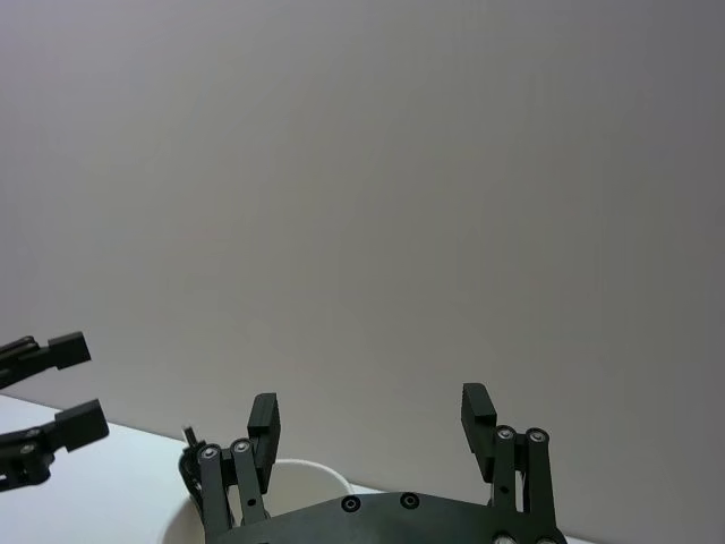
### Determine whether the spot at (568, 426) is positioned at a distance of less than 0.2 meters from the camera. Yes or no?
No.

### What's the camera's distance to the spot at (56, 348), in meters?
That's 0.266 meters.

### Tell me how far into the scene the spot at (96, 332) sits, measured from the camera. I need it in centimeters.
Close to 54.9 centimeters.

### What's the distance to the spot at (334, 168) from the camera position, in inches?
Approximately 13.6 inches.

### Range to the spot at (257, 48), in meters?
Roughly 0.350 meters from the viewpoint.

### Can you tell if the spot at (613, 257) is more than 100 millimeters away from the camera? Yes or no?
Yes.

